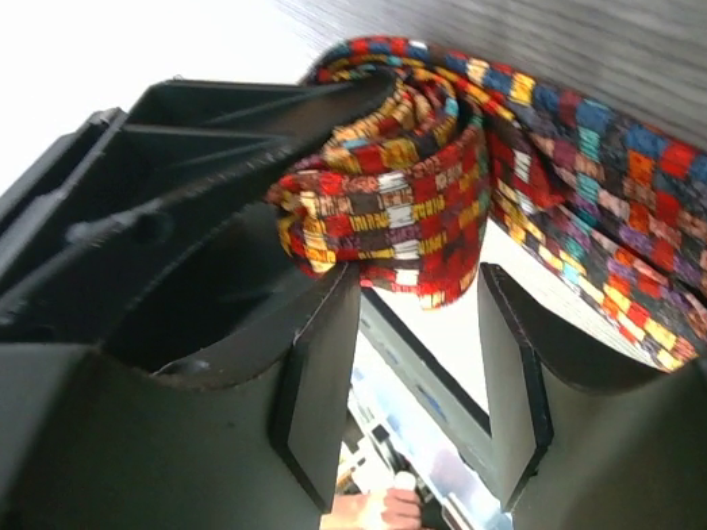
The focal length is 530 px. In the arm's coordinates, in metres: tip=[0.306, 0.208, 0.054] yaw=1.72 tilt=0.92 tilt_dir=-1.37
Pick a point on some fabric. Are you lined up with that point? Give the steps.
Fabric: pixel (702, 258)
Going straight down, the gripper lands at: (416, 268)
Gap right in the picture ≈ 0.051 m
Gap up in the picture ≈ 0.032 m
Picture right, in the arm's axes = (cos(yaw), sin(yaw)) = (cos(1.72), sin(1.72)) = (-0.149, 0.989)
Picture up, in the arm's axes = (-sin(yaw), cos(yaw)) = (-0.989, -0.149)
Move = gap right × picture right + gap up × picture up = 0.051 × (-0.149, 0.989) + 0.032 × (-0.989, -0.149) = (-0.039, 0.046) m
Goal = tip + move = (0.306, 0.208) + (-0.039, 0.046) = (0.267, 0.254) m
Length of the move = √((-0.039)² + 0.046²) = 0.060 m
Lined up (within 0.02 m)? 0.060 ≥ 0.02, so no
